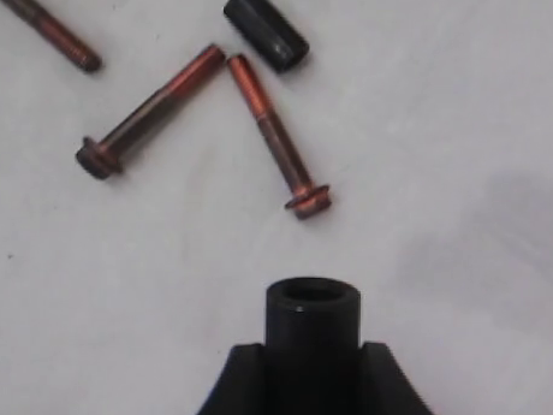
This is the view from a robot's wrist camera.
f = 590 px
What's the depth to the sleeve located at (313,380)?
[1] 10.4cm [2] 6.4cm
1
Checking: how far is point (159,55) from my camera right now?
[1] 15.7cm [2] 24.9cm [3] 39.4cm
2
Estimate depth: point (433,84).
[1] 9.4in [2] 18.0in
1
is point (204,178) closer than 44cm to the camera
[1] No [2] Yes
2
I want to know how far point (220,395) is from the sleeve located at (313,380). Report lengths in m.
0.018m
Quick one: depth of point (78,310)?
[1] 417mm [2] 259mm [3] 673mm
2
